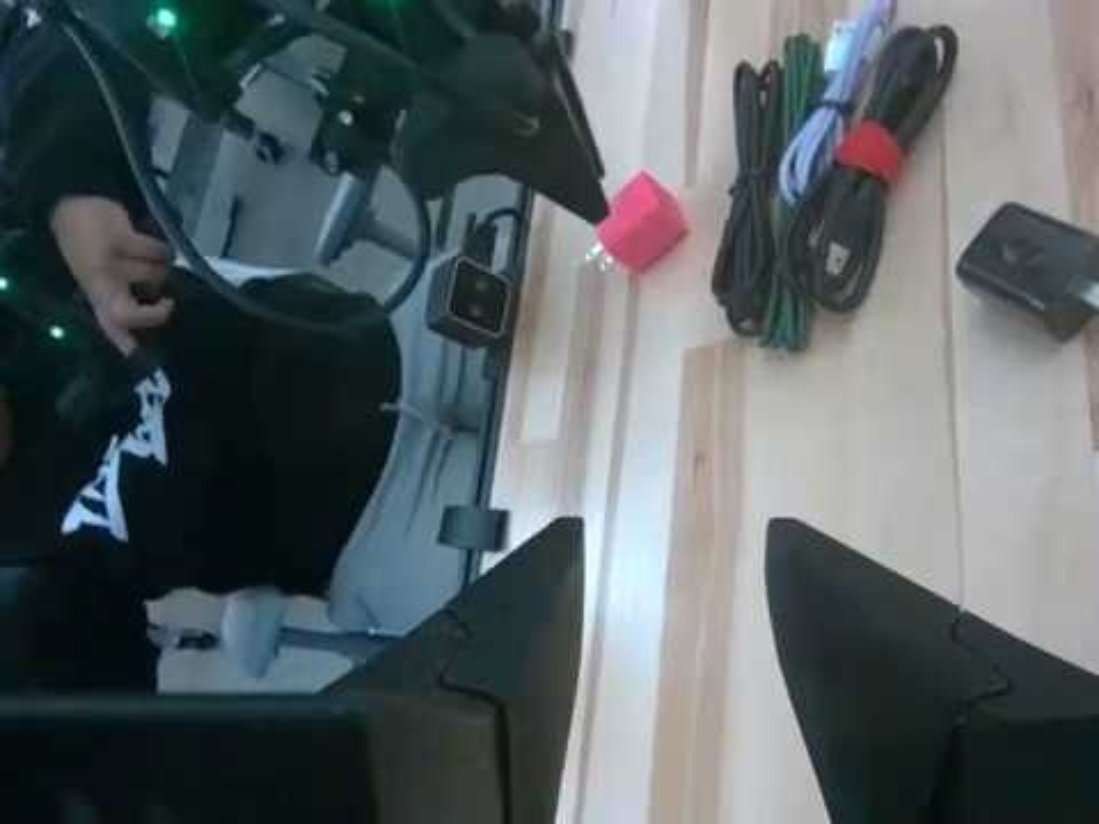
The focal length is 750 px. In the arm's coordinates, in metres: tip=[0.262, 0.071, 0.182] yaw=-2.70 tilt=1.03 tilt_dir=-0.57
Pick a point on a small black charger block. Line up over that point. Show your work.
Small black charger block: pixel (1033, 262)
Where the gripper would land: (1038, 672)
Gap right in the image ≈ 0.035 m
Gap up in the image ≈ 0.126 m
Image right, in the arm's axes = (cos(yaw), sin(yaw)) = (cos(-2.70), sin(-2.70)) = (-0.904, -0.427)
Image up, in the arm's axes = (-sin(yaw), cos(yaw)) = (0.427, -0.904)
Move = gap right × image right + gap up × image up = 0.035 × (-0.904, -0.427) + 0.126 × (0.427, -0.904) = (0.022, -0.129) m
New position = tip + move = (0.262, 0.071) + (0.022, -0.129) = (0.284, -0.058) m
Length of the move = √(0.022² + (-0.129)²) = 0.131 m
Lined up already (within 0.02 m)? 0.131 ≥ 0.02, so no
